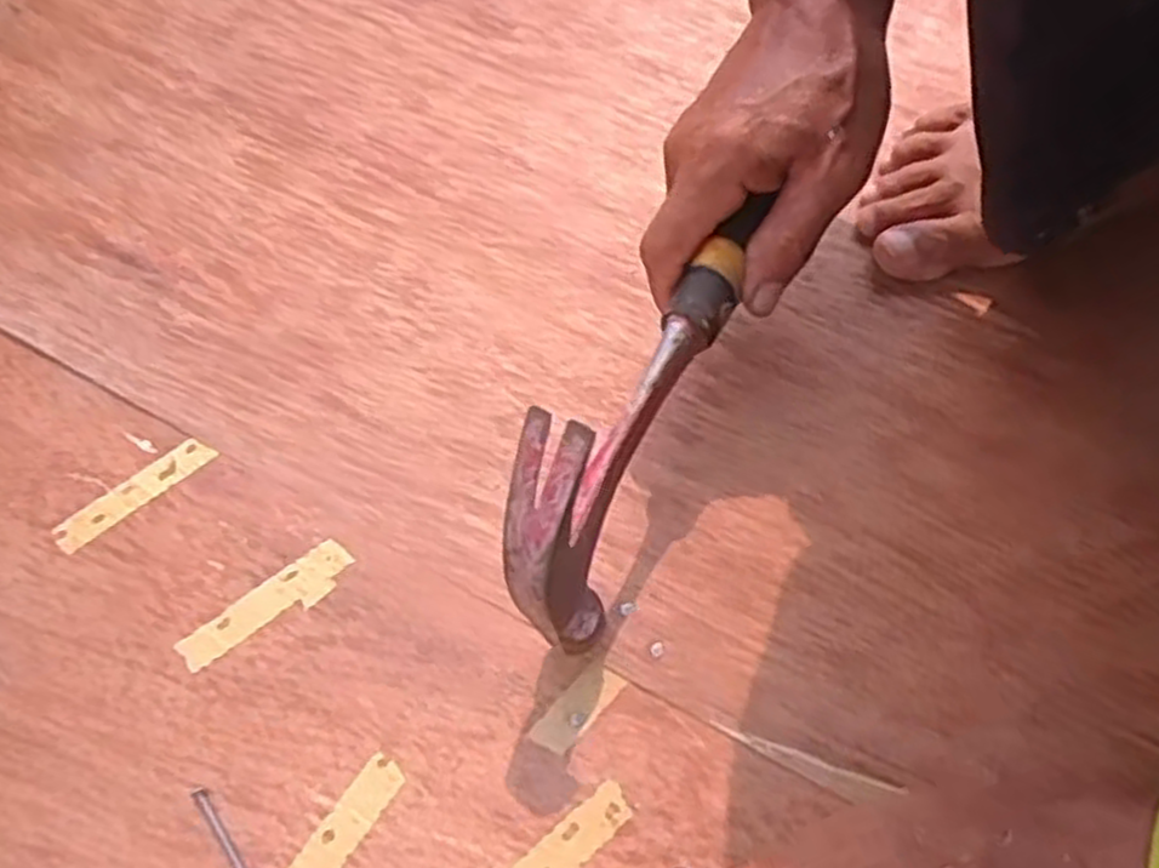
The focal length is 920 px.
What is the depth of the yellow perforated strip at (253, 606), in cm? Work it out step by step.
Endpoints: (184, 663), (348, 553)
Actual span ≈ 8.3 cm
Span in the image = √((348 − 184)² + (663 − 553)²) = 197 px
Distance from the camera = focal length × actual span / span in the image = 920 × 8.3 / 197 = 38.8 cm
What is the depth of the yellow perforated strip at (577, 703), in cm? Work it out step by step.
Endpoints: (610, 669), (541, 747)
Actual span ≈ 4.0 cm
Span in the image = √((610 − 541)² + (747 − 669)²) = 104 px
Distance from the camera = focal length × actual span / span in the image = 920 × 4.0 / 104 = 35.4 cm
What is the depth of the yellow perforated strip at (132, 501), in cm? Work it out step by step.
Endpoints: (56, 545), (205, 446)
Actual span ≈ 8.0 cm
Span in the image = √((205 − 56)² + (545 − 446)²) = 179 px
Distance from the camera = focal length × actual span / span in the image = 920 × 8.0 / 179 = 41.1 cm
